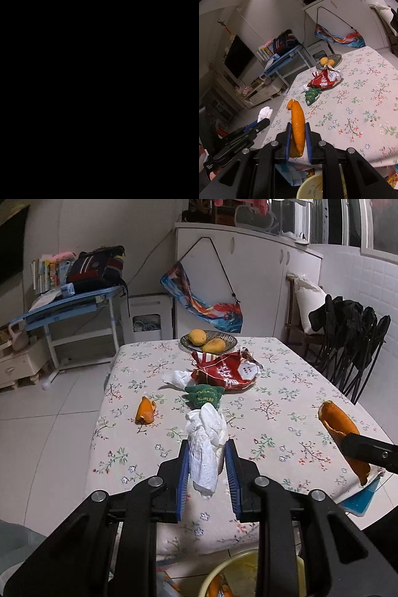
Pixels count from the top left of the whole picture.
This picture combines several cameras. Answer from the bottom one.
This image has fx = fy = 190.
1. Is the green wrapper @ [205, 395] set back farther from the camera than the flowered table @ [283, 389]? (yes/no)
no
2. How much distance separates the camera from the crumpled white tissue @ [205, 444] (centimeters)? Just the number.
10.7
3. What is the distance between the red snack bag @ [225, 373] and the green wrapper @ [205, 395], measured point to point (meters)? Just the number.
0.081
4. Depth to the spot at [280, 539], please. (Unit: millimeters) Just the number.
44
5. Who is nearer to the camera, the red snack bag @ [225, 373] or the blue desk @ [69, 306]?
red snack bag
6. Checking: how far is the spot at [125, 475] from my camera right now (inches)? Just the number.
7.8
